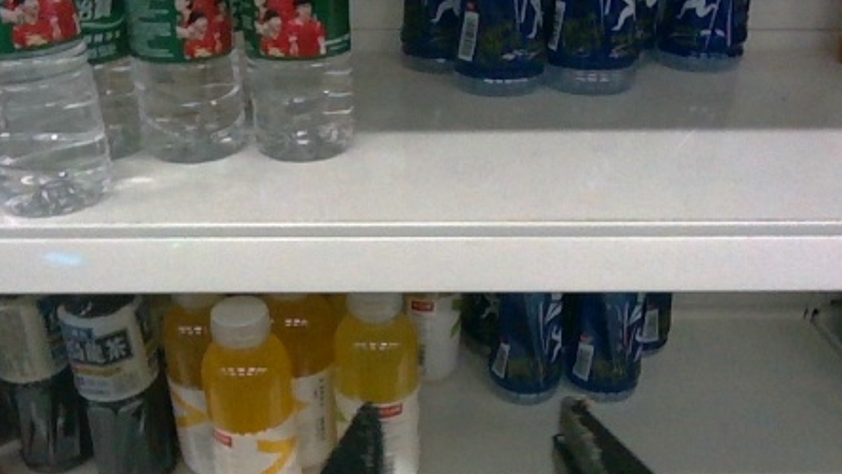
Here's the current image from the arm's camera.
### Along the gripper's forward direction, how far do the fingertips have left to the dark green label near (292, 0)?
351 mm

### What side-to-side motion aligns the claw with the dark green label near (292, 0)?
65 mm to the left

